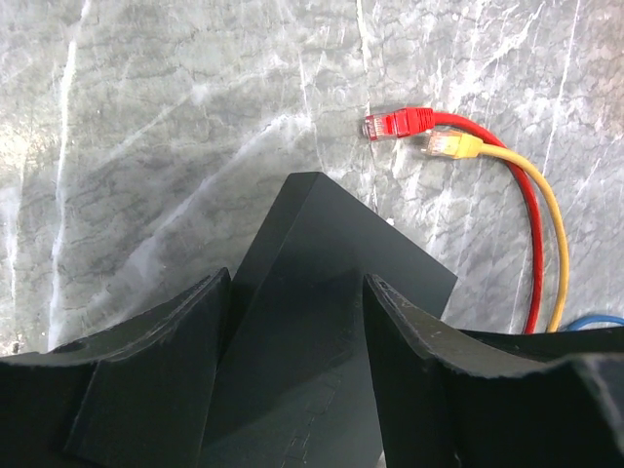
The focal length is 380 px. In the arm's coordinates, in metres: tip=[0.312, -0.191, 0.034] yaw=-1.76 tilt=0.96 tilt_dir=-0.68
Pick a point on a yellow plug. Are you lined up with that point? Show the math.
Yellow plug: at (451, 143)
Spot straight below the gripper: (295, 281)
Error right in the image ≈ 0.096 m
Error up in the image ≈ 0.063 m
Image right, in the arm's axes = (cos(yaw), sin(yaw)) = (cos(-1.76), sin(-1.76)) = (-0.188, -0.982)
Image up, in the arm's axes = (-sin(yaw), cos(yaw)) = (0.982, -0.188)
Move = error right × image right + error up × image up = 0.096 × (-0.188, -0.982) + 0.063 × (0.982, -0.188) = (0.044, -0.106) m
Target = tip + move = (0.312, -0.191) + (0.044, -0.106) = (0.356, -0.297) m
Length of the move = √(0.044² + (-0.106)²) = 0.115 m
Lined up (within 0.02 m)? 0.115 ≥ 0.02, so no
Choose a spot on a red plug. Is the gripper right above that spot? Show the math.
Red plug: at (404, 122)
Spot straight below the gripper: (295, 281)
Error right in the image ≈ 0.066 m
Error up in the image ≈ 0.072 m
Image right, in the arm's axes = (cos(yaw), sin(yaw)) = (cos(-1.76), sin(-1.76)) = (-0.188, -0.982)
Image up, in the arm's axes = (-sin(yaw), cos(yaw)) = (0.982, -0.188)
Move = error right × image right + error up × image up = 0.066 × (-0.188, -0.982) + 0.072 × (0.982, -0.188) = (0.058, -0.078) m
Target = tip + move = (0.312, -0.191) + (0.058, -0.078) = (0.370, -0.269) m
Length of the move = √(0.058² + (-0.078)²) = 0.097 m
Lined up (within 0.02 m)? 0.097 ≥ 0.02, so no
